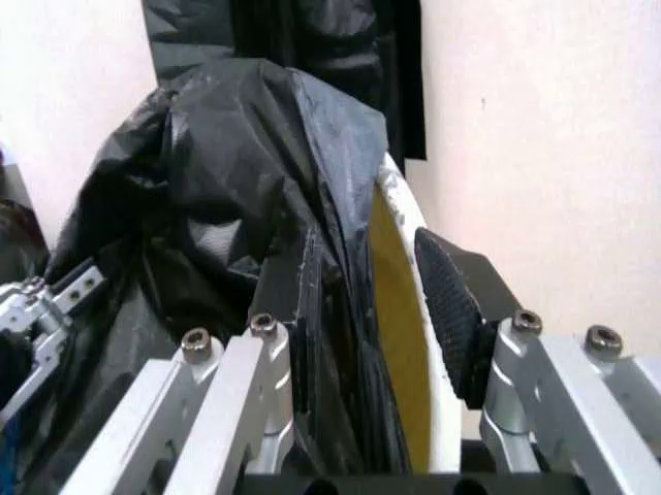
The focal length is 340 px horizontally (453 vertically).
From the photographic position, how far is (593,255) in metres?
0.408

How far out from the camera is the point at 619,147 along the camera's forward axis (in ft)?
1.214

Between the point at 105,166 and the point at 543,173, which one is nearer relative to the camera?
the point at 105,166

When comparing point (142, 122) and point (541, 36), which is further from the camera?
point (541, 36)

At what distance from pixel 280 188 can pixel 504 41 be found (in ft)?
1.110

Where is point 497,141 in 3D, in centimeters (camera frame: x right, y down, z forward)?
(20.2, -9.7, 39.8)

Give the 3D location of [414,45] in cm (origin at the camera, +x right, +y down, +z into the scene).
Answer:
(8.8, -15.5, 33.8)

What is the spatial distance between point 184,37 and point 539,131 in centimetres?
40.4

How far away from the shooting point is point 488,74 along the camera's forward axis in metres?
0.381

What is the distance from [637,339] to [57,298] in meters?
0.605

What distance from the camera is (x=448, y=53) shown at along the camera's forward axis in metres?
0.386

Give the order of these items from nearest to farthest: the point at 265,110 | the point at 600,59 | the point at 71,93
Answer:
the point at 265,110 < the point at 600,59 < the point at 71,93

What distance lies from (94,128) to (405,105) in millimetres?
489

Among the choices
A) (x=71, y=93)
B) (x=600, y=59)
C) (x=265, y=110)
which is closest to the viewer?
(x=265, y=110)

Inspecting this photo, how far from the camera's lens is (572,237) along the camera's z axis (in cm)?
40.8

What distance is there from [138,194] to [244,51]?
0.231 meters

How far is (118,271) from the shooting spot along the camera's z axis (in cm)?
22.2

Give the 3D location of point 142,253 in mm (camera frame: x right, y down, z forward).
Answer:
(-123, 1, 221)

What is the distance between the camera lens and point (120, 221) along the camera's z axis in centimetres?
21.5

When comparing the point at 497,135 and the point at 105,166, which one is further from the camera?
the point at 497,135

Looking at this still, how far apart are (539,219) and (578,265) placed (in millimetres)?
68

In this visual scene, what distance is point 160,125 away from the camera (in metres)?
0.196

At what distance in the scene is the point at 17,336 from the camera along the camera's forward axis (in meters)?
0.187
